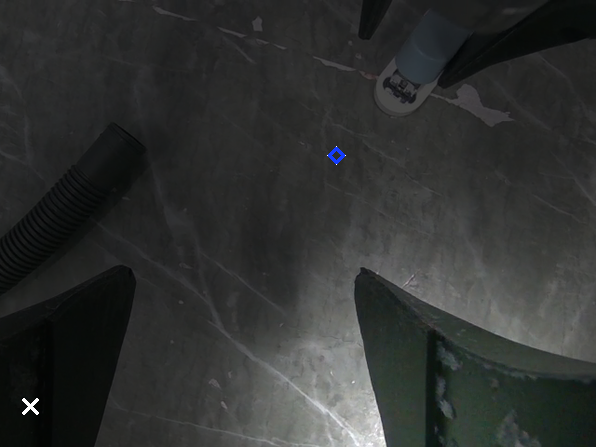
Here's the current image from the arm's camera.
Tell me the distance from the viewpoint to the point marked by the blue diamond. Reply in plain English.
The distance from the camera to the point marked by the blue diamond comes out to 0.229 metres.
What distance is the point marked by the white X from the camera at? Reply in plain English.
From the lens, the point marked by the white X is about 0.077 metres away.
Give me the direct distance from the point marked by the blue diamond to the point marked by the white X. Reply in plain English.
The distance separating the point marked by the blue diamond and the point marked by the white X is roughly 0.186 metres.
